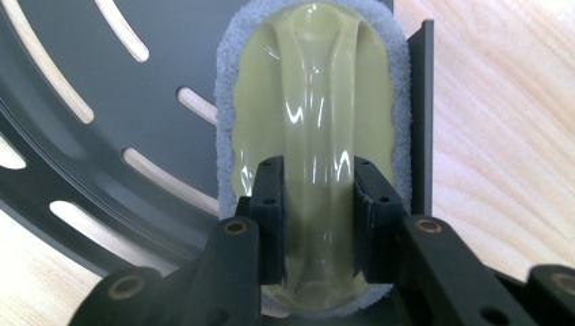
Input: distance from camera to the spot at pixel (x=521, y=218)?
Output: 15.0 cm
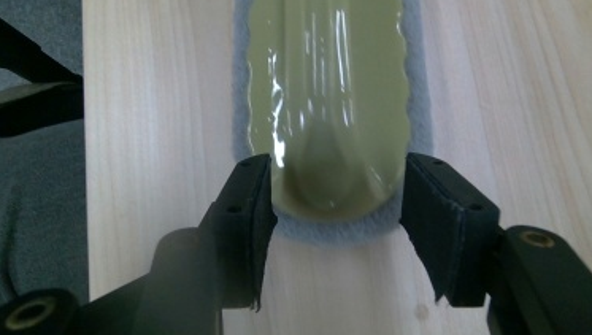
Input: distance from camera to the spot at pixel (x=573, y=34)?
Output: 14.5 cm
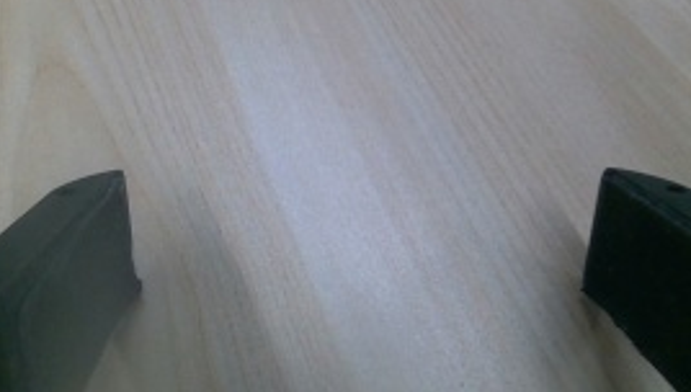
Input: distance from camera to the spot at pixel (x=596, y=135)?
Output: 12.1 cm
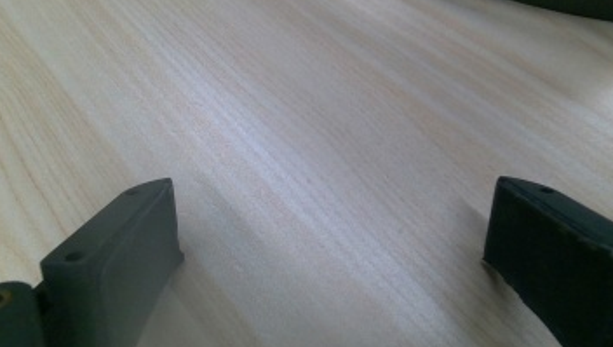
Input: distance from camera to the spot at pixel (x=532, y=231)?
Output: 7.6 cm
